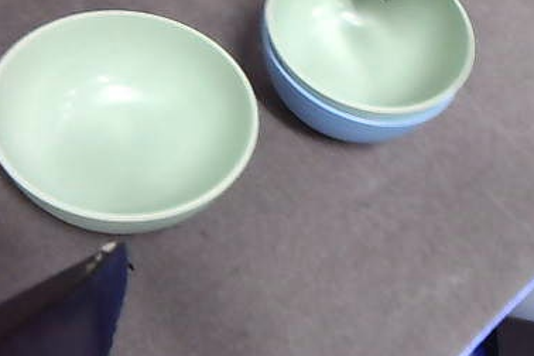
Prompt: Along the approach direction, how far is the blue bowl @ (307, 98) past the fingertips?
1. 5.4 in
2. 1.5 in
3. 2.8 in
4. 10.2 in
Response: 4. 10.2 in

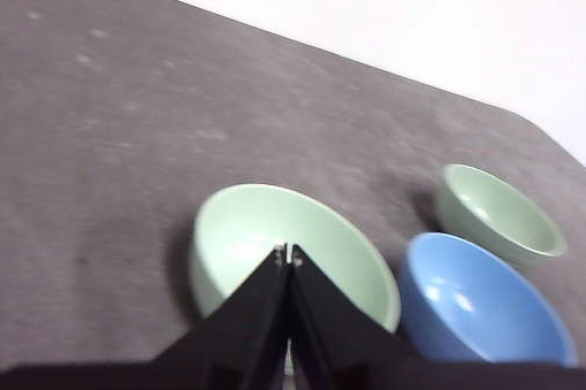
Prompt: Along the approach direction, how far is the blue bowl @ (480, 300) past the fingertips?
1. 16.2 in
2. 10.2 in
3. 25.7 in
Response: 2. 10.2 in

